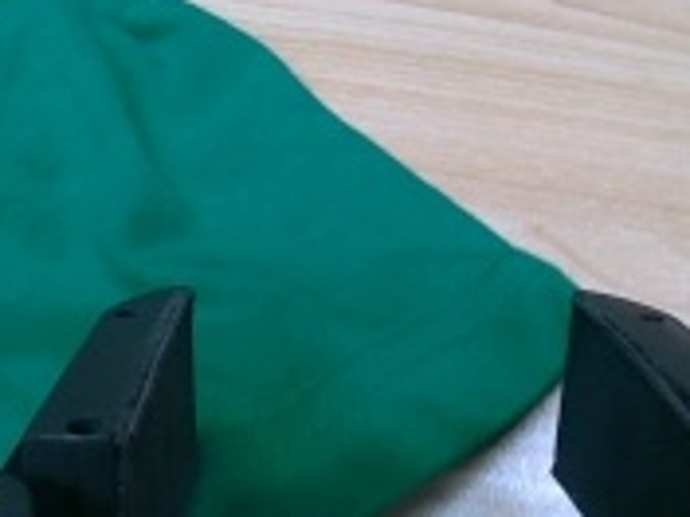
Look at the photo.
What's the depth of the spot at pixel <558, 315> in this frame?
~4.5 inches
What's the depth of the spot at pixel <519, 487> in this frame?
~4.6 inches
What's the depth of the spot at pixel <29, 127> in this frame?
~5.9 inches
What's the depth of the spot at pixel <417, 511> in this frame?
~4.3 inches
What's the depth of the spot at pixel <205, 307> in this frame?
~4.7 inches
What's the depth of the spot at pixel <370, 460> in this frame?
~4.0 inches
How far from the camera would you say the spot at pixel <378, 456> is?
~4.0 inches
